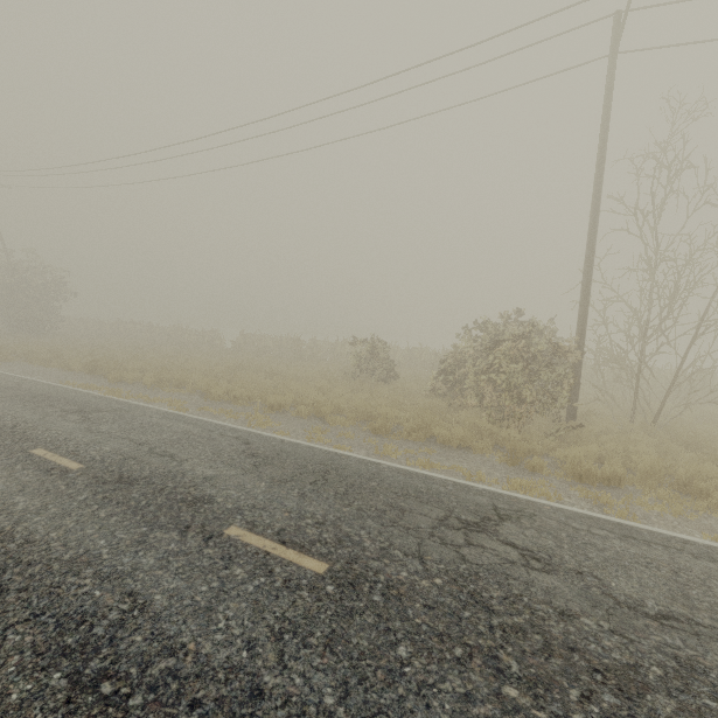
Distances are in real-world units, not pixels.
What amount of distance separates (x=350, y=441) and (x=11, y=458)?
6.65 metres

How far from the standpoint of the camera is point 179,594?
3.73 meters

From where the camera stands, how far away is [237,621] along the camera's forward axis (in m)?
3.45

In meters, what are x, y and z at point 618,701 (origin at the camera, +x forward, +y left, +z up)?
(2.93, -2.02, -2.67)

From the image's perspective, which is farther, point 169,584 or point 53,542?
point 53,542

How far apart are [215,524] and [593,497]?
6726mm

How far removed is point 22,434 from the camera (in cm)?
779

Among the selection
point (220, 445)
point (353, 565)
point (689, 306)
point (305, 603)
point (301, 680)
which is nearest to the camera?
point (301, 680)

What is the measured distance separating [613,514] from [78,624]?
7.46 metres

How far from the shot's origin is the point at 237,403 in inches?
492

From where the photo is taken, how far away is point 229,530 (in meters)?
4.84

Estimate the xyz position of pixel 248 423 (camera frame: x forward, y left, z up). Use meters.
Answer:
(10.27, 3.06, -1.79)

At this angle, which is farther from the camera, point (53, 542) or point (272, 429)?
point (272, 429)

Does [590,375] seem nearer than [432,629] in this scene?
No

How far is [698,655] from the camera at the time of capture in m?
3.40

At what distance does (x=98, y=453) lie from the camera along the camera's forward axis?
7.07 metres

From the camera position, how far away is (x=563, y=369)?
10.4m

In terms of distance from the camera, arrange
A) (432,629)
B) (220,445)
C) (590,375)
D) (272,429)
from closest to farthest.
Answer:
(432,629), (220,445), (272,429), (590,375)

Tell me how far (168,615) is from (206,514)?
5.81 ft

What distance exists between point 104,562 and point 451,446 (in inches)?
296

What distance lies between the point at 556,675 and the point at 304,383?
14196mm

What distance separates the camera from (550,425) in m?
11.4
